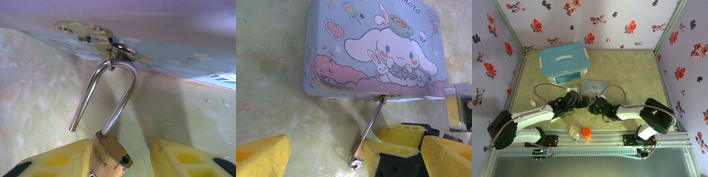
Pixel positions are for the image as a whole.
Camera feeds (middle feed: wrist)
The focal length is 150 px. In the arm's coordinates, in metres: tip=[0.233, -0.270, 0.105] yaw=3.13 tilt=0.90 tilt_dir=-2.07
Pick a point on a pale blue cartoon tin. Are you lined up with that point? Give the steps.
Pale blue cartoon tin: pixel (383, 47)
Where the gripper would land if it went straight down: (317, 129)
Gap right in the picture ≈ 0.038 m
Gap up in the picture ≈ 0.080 m
Picture right, in the arm's axes = (cos(yaw), sin(yaw)) = (cos(3.13), sin(3.13)) = (-1.000, 0.012)
Picture up, in the arm's axes = (-sin(yaw), cos(yaw)) = (-0.012, -1.000)
Move = gap right * picture right + gap up * picture up = 0.038 * (-1.000, 0.012) + 0.080 * (-0.012, -1.000) = (-0.039, -0.080) m
New position = tip + move = (0.233, -0.270) + (-0.039, -0.080) = (0.194, -0.350) m
Length of the move = sqrt((-0.039)^2 + (-0.080)^2) = 0.089 m
Lined up (within 0.02 m)? 0.089 >= 0.02, so no
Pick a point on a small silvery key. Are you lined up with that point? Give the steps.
Small silvery key: pixel (357, 164)
Where the gripper would land if it went straight down: (317, 129)
Gap right in the picture ≈ 0.055 m
Gap up in the picture ≈ -0.043 m
Picture right, in the arm's axes = (cos(yaw), sin(yaw)) = (cos(3.13), sin(3.13)) = (-1.000, 0.012)
Picture up, in the arm's axes = (-sin(yaw), cos(yaw)) = (-0.012, -1.000)
Move = gap right * picture right + gap up * picture up = 0.055 * (-1.000, 0.012) + (-0.043) * (-0.012, -1.000) = (-0.054, 0.044) m
New position = tip + move = (0.233, -0.270) + (-0.054, 0.044) = (0.179, -0.226) m
Length of the move = sqrt((-0.054)^2 + 0.044^2) = 0.070 m
Lined up (within 0.02 m)? 0.070 >= 0.02, so no
